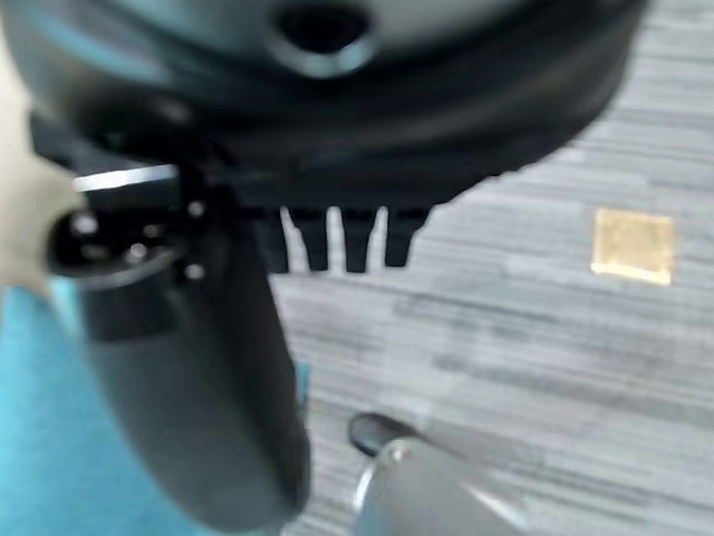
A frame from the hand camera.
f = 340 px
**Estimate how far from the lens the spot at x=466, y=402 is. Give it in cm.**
55.8 cm.

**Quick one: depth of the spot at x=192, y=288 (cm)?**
6.1 cm.

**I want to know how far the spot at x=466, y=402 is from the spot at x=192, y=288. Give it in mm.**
577 mm.

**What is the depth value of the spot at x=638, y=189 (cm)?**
59.3 cm.

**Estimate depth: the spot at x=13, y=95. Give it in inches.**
12.5 in.

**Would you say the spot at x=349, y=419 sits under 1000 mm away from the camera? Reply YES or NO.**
YES.

